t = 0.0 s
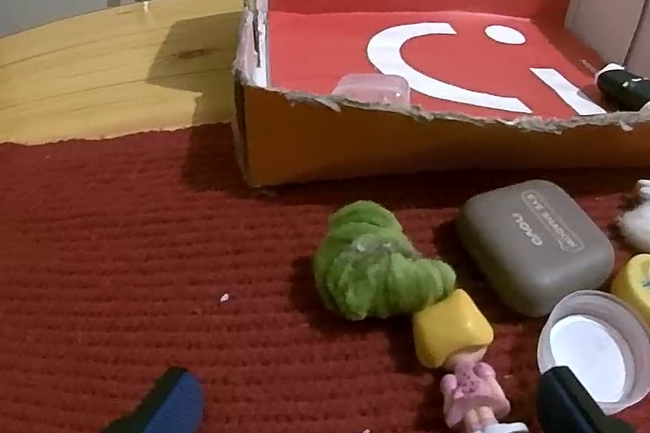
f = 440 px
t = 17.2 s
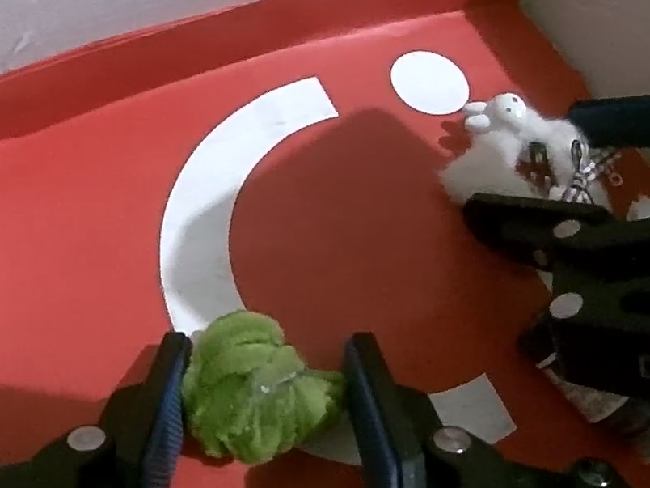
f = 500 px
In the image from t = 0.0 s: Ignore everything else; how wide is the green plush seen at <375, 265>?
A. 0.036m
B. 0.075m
A. 0.036m
